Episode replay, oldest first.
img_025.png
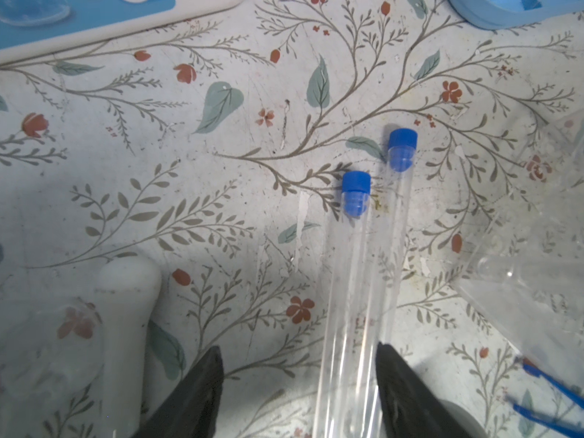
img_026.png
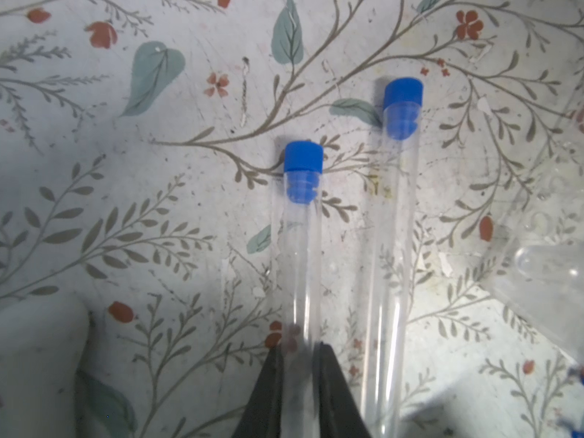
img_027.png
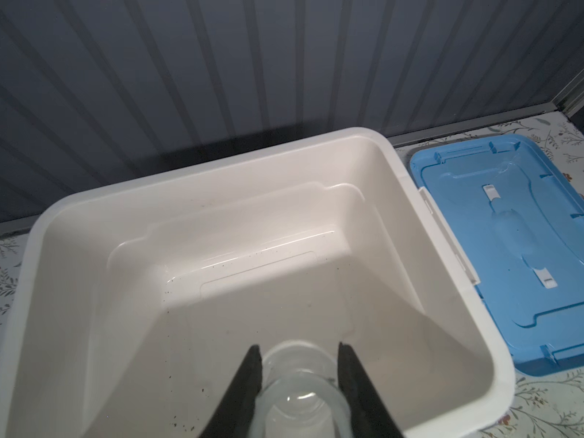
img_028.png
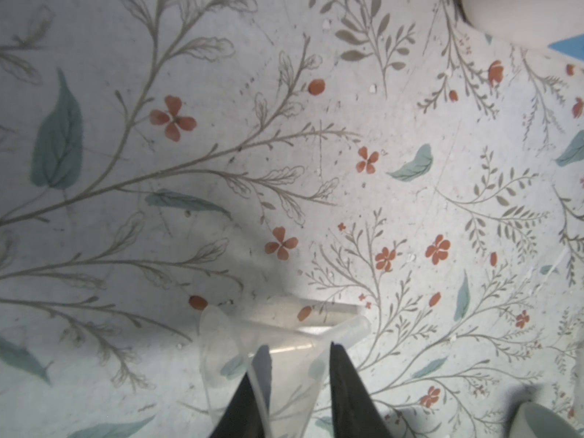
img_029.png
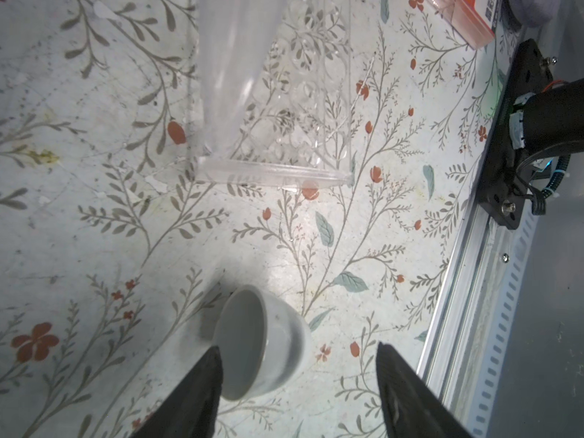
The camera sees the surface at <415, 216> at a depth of 7.8 in.
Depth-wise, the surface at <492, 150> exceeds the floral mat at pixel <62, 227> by 5.2 in.
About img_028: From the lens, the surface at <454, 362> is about 6.3 in away.
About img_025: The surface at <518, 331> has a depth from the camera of 5.4 in.
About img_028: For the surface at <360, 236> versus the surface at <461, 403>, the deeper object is the surface at <461, 403>.
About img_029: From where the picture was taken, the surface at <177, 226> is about 5.0 in away.
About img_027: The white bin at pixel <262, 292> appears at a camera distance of 13.7 in.
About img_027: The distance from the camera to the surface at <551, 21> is 14.2 in.
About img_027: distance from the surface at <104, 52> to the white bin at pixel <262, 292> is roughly 12.6 in
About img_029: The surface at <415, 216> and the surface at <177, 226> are 6.8 in apart.
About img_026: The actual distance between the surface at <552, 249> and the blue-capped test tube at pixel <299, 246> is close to 4.7 in.
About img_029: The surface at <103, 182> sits 4.5 in from the camera.
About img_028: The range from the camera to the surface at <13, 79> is 3.1 in.
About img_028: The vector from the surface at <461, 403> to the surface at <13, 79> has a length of 11.0 in.
